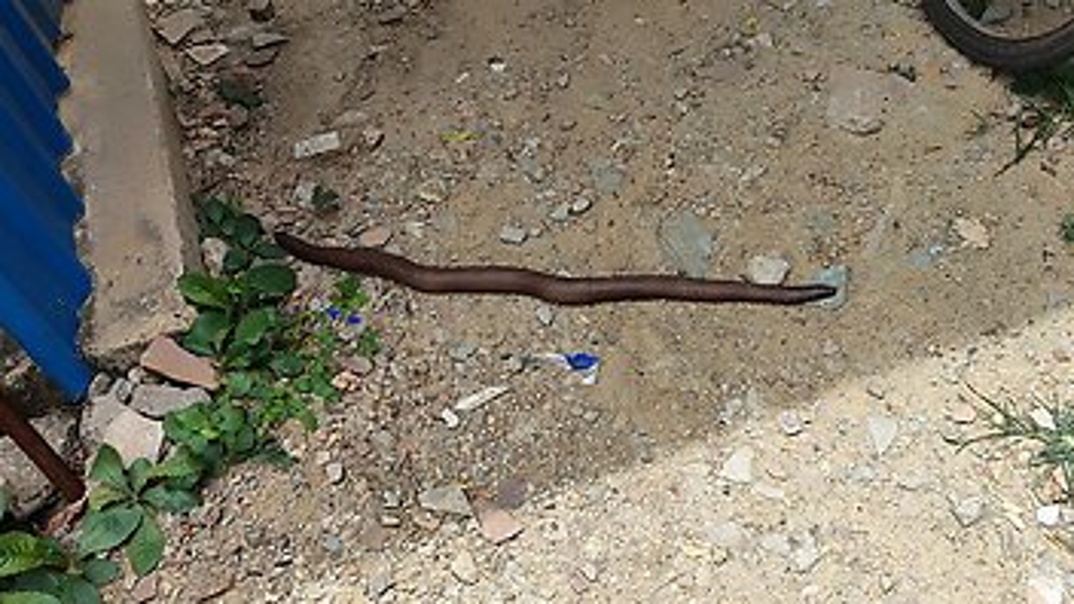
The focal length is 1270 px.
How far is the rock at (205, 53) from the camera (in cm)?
377.3
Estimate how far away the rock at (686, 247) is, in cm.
319.5
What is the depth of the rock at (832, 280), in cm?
308.3
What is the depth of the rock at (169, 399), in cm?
287.1
